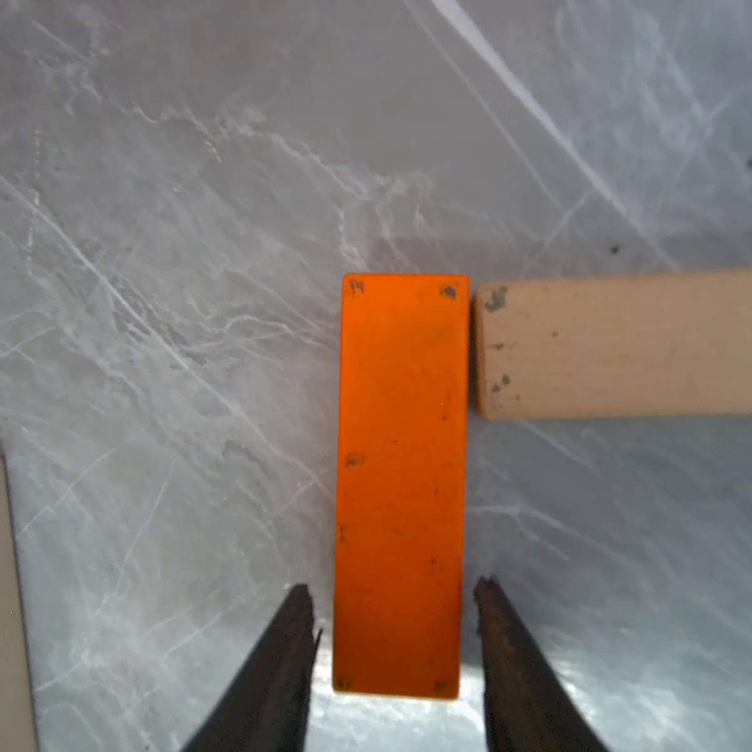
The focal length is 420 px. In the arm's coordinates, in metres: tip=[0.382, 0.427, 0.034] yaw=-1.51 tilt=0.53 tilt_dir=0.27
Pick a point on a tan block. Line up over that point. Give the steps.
Tan block: at (697, 339)
Going straight down, the gripper lands at: (400, 608)
Error right in the image ≈ 0.064 m
Error up in the image ≈ 0.056 m
Image right, in the arm's axes = (cos(yaw), sin(yaw)) = (cos(-1.51), sin(-1.51)) = (0.061, -0.998)
Image up, in the arm's axes = (-sin(yaw), cos(yaw)) = (0.998, 0.061)
Move = error right × image right + error up × image up = 0.064 × (0.061, -0.998) + 0.056 × (0.998, 0.061) = (0.060, -0.060) m
New position = tip + move = (0.382, 0.427) + (0.060, -0.060) = (0.442, 0.367) m
Length of the move = √(0.060² + (-0.060)²) = 0.085 m
Lined up before moving (within 0.02 m)? 0.085 ≥ 0.02, so no
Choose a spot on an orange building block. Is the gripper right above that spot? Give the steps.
Orange building block: at (399, 455)
Going straight down, the gripper lands at: (400, 608)
Error right in the image ≈ -0.001 m
Error up in the image ≈ 0.032 m
Image right, in the arm's axes = (cos(yaw), sin(yaw)) = (cos(-1.51), sin(-1.51)) = (0.061, -0.998)
Image up, in the arm's axes = (-sin(yaw), cos(yaw)) = (0.998, 0.061)
Move = error right × image right + error up × image up = -0.001 × (0.061, -0.998) + 0.032 × (0.998, 0.061) = (0.032, 0.003) m
New position = tip + move = (0.382, 0.427) + (0.032, 0.003) = (0.414, 0.430) m
Length of the move = √(0.032² + 0.003²) = 0.032 m
Lined up (within 0.02 m)? 0.032 ≥ 0.02, so no
